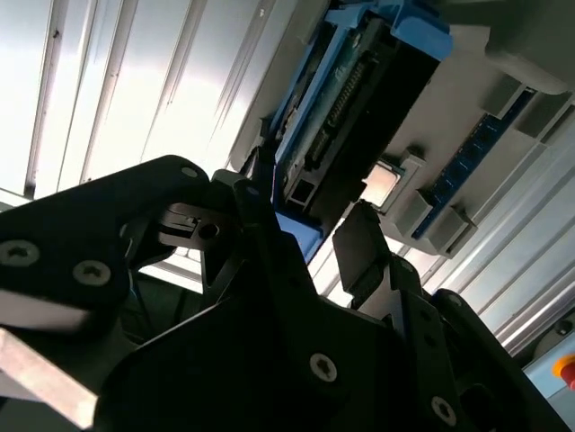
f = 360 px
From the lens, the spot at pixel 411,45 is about 10.2 cm away.
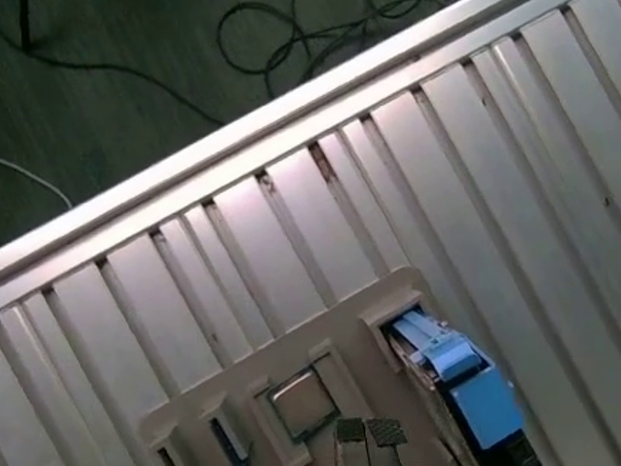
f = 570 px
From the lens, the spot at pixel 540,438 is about 37.6 cm away.
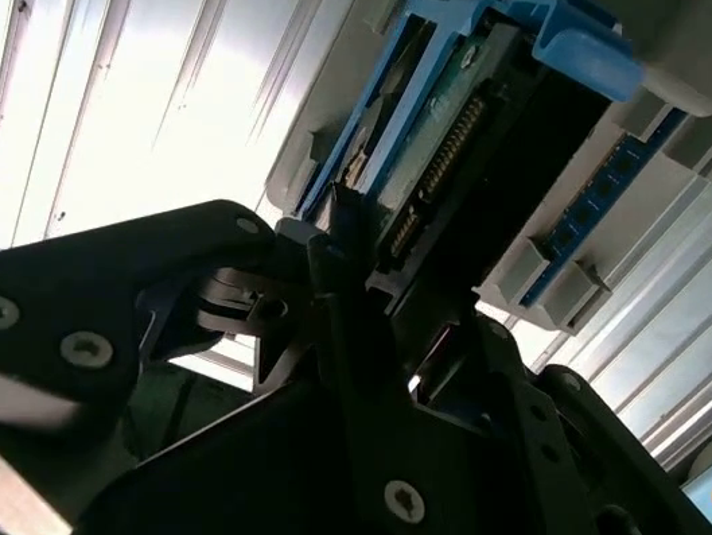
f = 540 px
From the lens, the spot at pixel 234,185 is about 29.9 cm away.
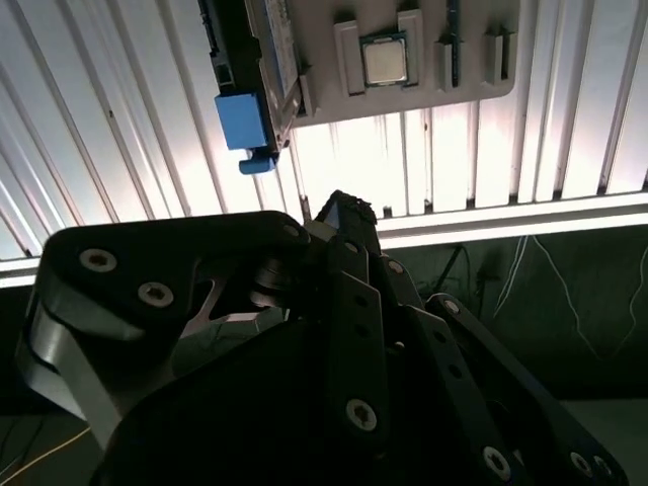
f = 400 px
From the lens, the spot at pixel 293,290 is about 11.0 cm away.
